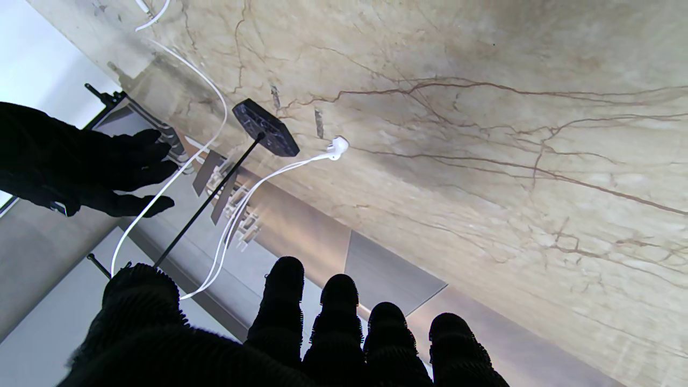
i need the depth for pixel x=477, y=73
A rough figure will do. 0.14 m
How far is it from pixel x=477, y=73 over to pixel x=195, y=165? A rough figure will do. 0.84 m
How do pixel x=590, y=94 and pixel x=423, y=143 compare, which is closer to the camera? Pixel x=590, y=94
Compare the depth of pixel x=63, y=250 and pixel x=305, y=50. Which is farther? Pixel x=63, y=250
pixel x=438, y=159 vs pixel x=195, y=165, which is further away Pixel x=195, y=165
